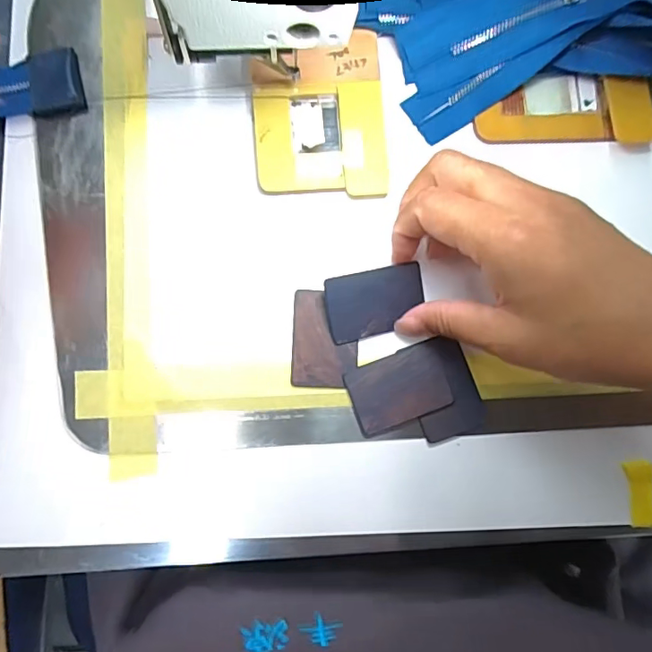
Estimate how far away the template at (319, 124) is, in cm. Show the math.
Opposite edges: (355, 29), (354, 198)
Physical size ≈ 9.3 cm
Apparent size = √((355 − 354)² + (198 − 29)²) = 169 px
Focal length ≈ 510 px
Depth = focal length × physical size / apparent size = 510 × 9.3 / 169 = 28.1 cm
